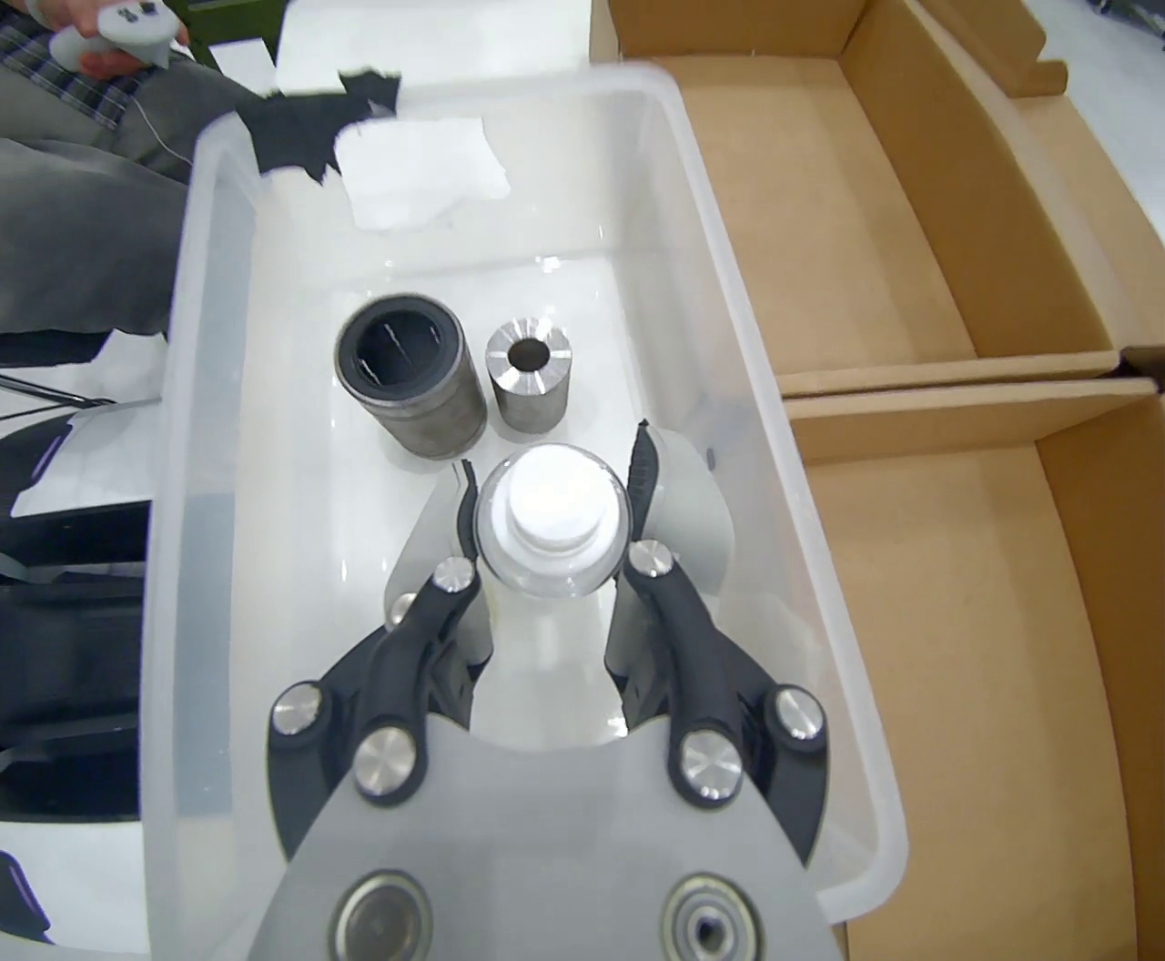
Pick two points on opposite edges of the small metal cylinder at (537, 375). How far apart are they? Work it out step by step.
Physical size ≈ 3.4 cm
Edges: (489, 375), (569, 375)
Size in pixels = 569 - 489 = 80 px
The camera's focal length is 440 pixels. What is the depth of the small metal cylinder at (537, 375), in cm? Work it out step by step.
Depth = focal length * physical size / size in pixels = 440 * 3.4 / 80 = 18.7 cm
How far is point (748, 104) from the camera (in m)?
0.303
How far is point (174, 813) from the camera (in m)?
0.102
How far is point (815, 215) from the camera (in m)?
0.276
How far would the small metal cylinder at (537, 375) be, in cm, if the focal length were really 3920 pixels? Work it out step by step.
Depth = focal length * physical size / size in pixels = 3920 * 3.4 / 80 = 166.6 cm
